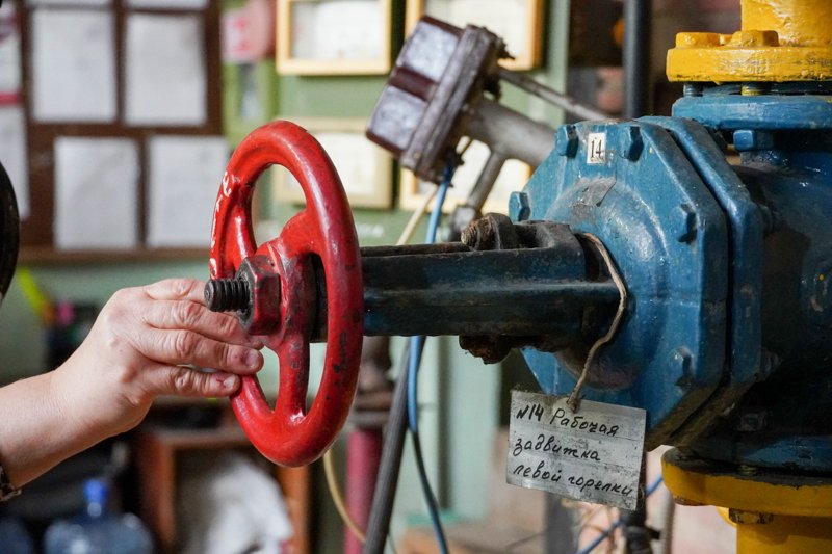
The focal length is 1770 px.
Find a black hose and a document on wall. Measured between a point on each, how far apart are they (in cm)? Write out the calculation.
Black hose: at (389, 466), depth ≈ 236.9 cm
Document on wall: at (164, 70), depth ≈ 443.2 cm
Offset across the image ≈ 97.2 cm
Depth offset = 443.2 - 236.9 = 206.3 cm
Straight-line distance = √(offset across the image² + depth offset²) = √(97.2² + 206.3²) = 228.1 cm
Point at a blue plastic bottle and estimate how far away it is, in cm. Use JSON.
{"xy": [98, 529], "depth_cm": 390.9}
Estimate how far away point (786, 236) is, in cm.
173.1
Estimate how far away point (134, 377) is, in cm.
191.4
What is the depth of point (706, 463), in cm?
181.2
